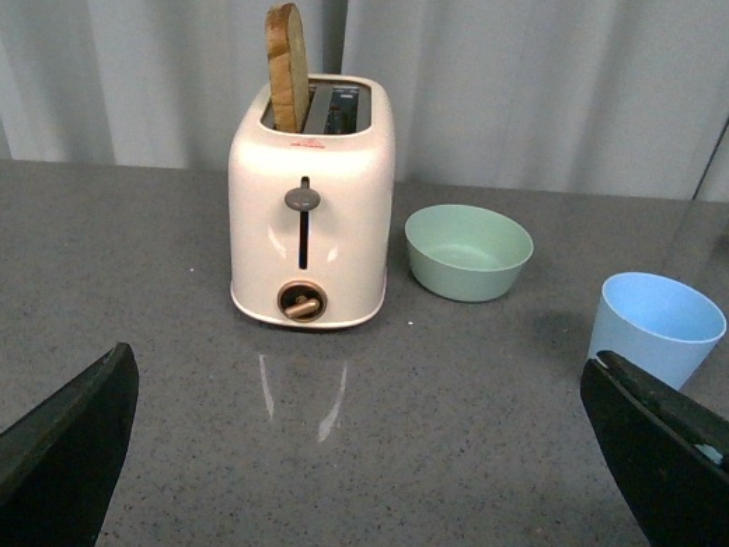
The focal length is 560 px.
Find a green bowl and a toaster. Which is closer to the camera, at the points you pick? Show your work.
Green bowl: at (468, 251), depth ≈ 58.7 cm
Toaster: at (310, 192), depth ≈ 38.2 cm
Compare the depths: 38.2 < 58.7
Answer: toaster
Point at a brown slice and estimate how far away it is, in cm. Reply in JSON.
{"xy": [288, 69], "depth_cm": 43.2}
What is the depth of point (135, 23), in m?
0.650
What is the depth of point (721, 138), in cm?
67.4
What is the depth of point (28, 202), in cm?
67.6
